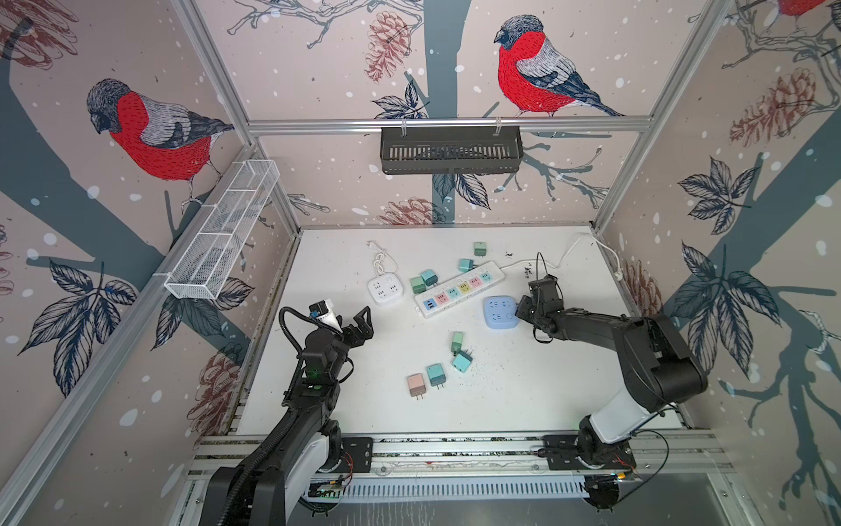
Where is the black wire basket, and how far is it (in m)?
(415, 152), 1.079 m
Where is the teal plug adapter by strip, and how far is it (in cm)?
(464, 265), 109.0 cm
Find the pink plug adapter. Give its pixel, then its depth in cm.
(417, 386), 83.3 cm
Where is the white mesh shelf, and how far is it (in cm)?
(192, 277), 70.1 cm
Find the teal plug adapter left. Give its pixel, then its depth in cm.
(430, 278), 105.1 cm
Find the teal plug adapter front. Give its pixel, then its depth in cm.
(437, 377), 84.6 cm
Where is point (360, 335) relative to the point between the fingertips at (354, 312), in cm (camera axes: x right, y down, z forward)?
3.4, 3.9, -8.3
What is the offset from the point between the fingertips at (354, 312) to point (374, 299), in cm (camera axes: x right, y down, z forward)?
2.9, -1.6, 14.5
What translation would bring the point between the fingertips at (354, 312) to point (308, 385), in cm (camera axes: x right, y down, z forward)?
-4.9, 11.2, -20.1
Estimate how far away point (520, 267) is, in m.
1.094
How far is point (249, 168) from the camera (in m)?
0.925
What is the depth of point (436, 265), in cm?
110.7
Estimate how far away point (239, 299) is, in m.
0.948
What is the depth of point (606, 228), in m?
1.242
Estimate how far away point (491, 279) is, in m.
1.041
